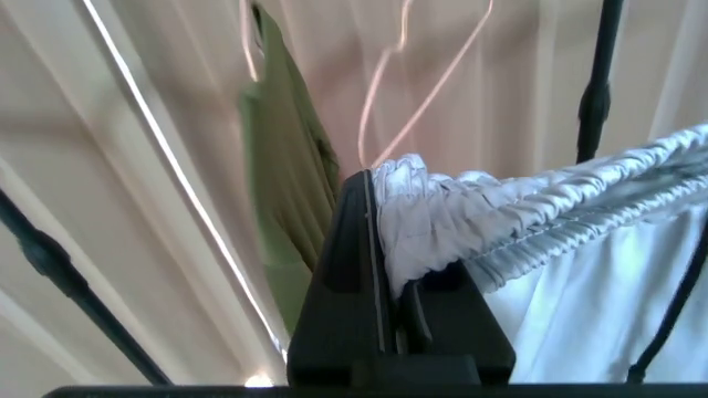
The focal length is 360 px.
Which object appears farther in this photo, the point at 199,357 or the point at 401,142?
the point at 199,357

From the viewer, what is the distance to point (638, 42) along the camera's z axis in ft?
2.27

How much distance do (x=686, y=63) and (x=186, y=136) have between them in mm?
994

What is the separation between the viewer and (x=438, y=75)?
25.94 inches

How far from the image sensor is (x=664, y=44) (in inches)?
27.70

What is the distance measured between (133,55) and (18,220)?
0.958 ft

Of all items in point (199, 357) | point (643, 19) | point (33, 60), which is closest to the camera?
point (33, 60)

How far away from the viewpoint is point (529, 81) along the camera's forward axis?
693 mm

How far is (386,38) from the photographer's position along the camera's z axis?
60.5 cm

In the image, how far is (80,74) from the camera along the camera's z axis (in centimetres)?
55.4

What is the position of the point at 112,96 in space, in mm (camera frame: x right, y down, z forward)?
(-383, -167, 584)

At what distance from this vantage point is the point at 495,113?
2.351 feet

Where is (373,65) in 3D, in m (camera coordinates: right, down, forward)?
(0.043, -0.233, 0.627)

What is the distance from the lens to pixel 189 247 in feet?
2.46

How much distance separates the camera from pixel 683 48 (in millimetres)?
715

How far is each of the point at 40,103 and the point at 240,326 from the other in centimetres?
61.4

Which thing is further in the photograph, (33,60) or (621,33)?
(621,33)

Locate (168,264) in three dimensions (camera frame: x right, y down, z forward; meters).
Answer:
(-0.375, 0.136, 0.752)

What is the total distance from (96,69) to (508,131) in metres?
0.74

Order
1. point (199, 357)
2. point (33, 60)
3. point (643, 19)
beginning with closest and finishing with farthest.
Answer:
point (33, 60), point (643, 19), point (199, 357)

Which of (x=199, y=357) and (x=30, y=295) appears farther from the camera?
(x=199, y=357)

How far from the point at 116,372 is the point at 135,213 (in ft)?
1.57

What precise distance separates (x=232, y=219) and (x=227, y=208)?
0.03m
